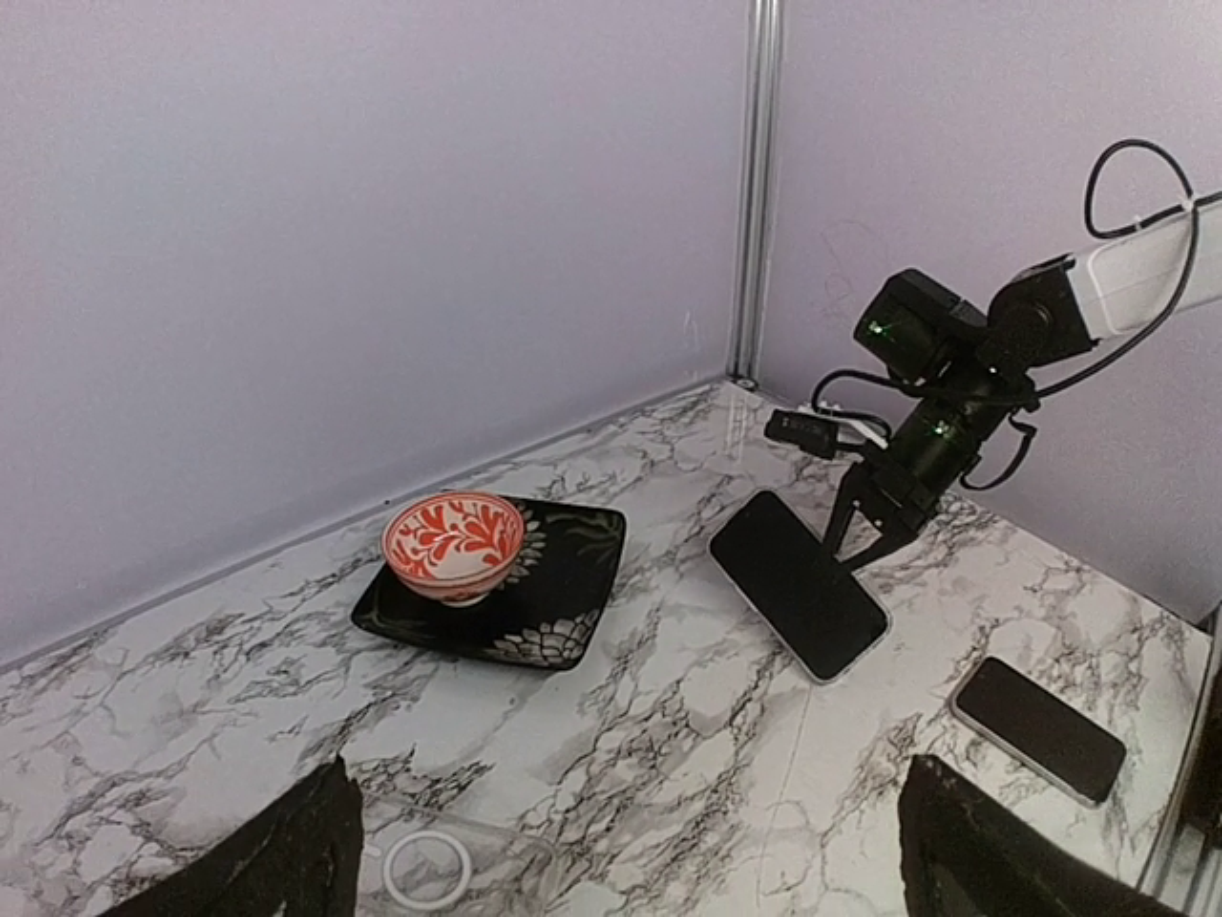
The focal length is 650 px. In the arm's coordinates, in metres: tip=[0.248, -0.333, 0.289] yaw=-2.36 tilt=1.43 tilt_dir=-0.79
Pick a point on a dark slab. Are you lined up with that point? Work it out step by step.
Dark slab: pixel (797, 583)
Where the gripper would land if it went straight down: below the picture
Error right in the picture ≈ 0.136 m
Error up in the picture ≈ 0.306 m
Picture right, in the arm's axes = (cos(yaw), sin(yaw)) = (cos(-2.36), sin(-2.36)) = (-0.710, -0.704)
Picture up, in the arm's axes = (-sin(yaw), cos(yaw)) = (0.704, -0.710)
Move = error right × picture right + error up × picture up = 0.136 × (-0.710, -0.704) + 0.306 × (0.704, -0.710) = (0.119, -0.313) m
Target = tip + move = (0.248, -0.333) + (0.119, -0.313) = (0.367, -0.646) m
Distance to move = √(0.119² + (-0.313)²) = 0.335 m
Lined up (within 0.02 m)? 0.335 ≥ 0.02, so no
